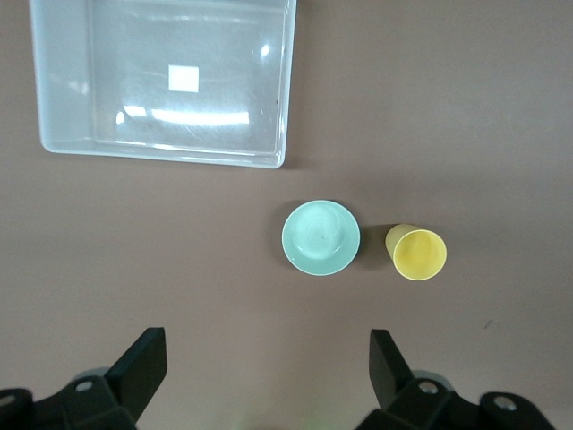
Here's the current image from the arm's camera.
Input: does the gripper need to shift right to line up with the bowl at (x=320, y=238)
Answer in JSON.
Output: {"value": true}
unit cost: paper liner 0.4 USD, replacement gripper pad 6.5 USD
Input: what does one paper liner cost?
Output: 0.4 USD
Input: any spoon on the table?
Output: No, no spoon in view.
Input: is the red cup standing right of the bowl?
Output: There's a cup right of the bowl, but it's yellow, not red.
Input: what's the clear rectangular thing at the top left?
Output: It's a clear plastic bin or tray.
